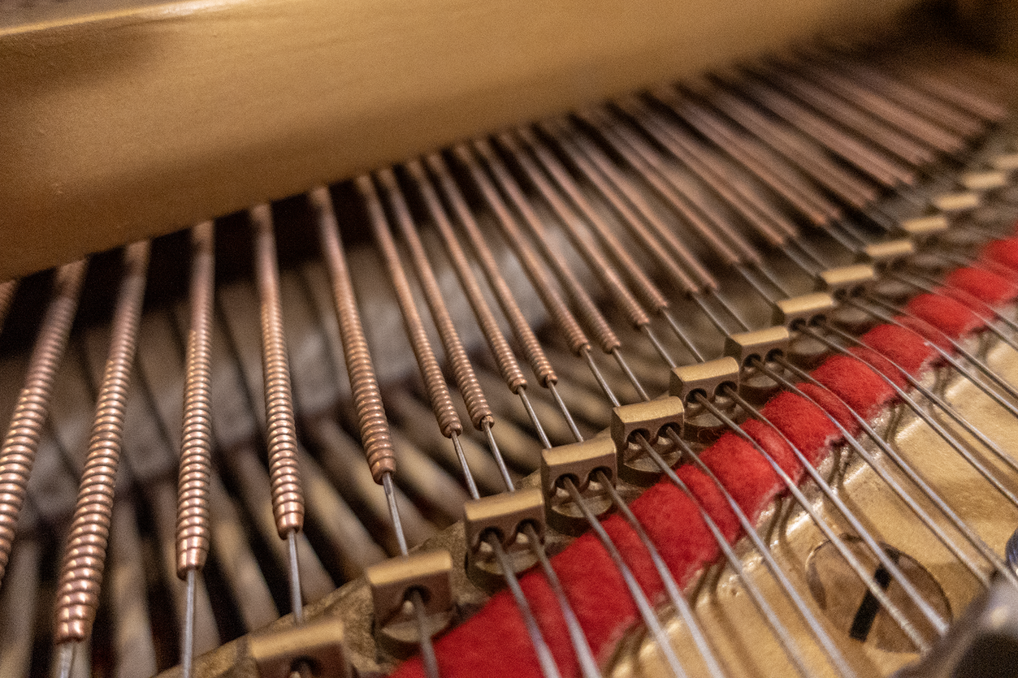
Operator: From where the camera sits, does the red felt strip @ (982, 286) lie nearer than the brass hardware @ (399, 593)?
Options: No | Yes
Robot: No
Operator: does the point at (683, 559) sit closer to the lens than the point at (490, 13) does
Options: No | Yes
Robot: Yes
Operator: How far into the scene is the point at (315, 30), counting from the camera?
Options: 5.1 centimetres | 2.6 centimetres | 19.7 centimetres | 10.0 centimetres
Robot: 19.7 centimetres
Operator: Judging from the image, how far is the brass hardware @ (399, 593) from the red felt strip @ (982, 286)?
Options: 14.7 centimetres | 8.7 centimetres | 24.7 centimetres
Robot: 14.7 centimetres
